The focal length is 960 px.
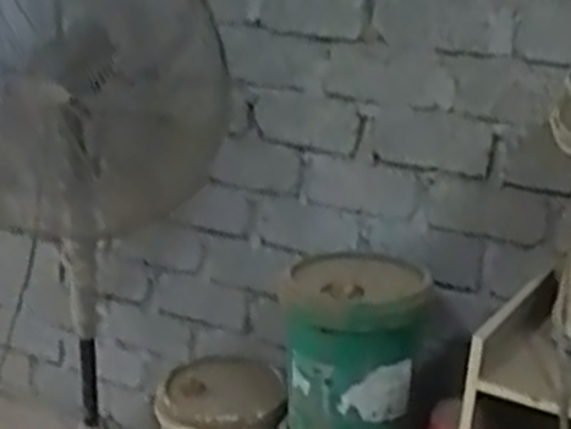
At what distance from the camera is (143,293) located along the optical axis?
2458 mm

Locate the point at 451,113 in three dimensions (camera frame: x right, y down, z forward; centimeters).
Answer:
(33.6, -20.4, 195.2)

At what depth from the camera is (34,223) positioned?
2246 mm

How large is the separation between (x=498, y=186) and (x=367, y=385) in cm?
49.3

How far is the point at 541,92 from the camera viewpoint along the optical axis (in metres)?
1.883

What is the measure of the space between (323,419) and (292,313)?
23.4 cm

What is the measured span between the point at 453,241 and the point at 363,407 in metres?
0.422

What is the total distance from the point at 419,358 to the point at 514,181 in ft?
1.402

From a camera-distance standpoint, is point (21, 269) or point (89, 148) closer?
point (89, 148)

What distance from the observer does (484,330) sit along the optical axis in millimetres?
1617

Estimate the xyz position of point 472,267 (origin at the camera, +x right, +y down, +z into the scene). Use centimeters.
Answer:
(40.2, 11.3, 205.3)

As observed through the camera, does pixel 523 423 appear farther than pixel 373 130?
No

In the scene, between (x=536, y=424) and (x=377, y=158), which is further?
(x=377, y=158)

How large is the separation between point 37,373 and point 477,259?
1.350m

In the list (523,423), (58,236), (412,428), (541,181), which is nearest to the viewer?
(523,423)

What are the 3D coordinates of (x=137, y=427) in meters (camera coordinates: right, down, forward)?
(-0.414, 0.594, 2.659)

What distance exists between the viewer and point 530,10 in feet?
6.224

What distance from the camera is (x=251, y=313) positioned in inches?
95.17

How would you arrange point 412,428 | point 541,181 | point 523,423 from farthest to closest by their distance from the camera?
point 412,428
point 541,181
point 523,423

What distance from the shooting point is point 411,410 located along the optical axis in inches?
81.90

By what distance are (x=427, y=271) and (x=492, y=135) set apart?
12.20 inches

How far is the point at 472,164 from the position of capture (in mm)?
1980

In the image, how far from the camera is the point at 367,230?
212.6cm
